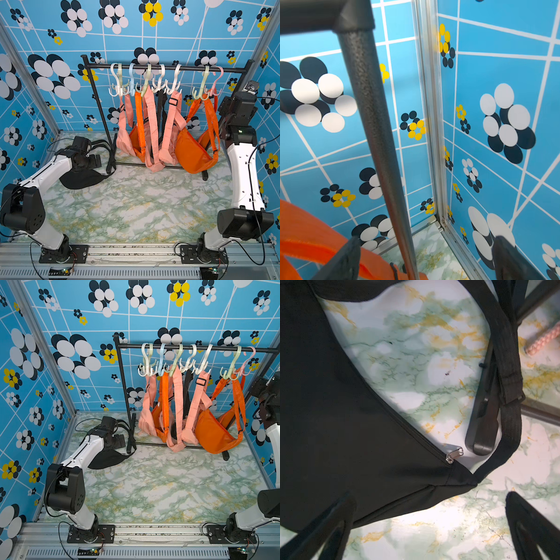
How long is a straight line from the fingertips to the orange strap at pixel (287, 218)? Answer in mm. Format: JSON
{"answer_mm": 93}
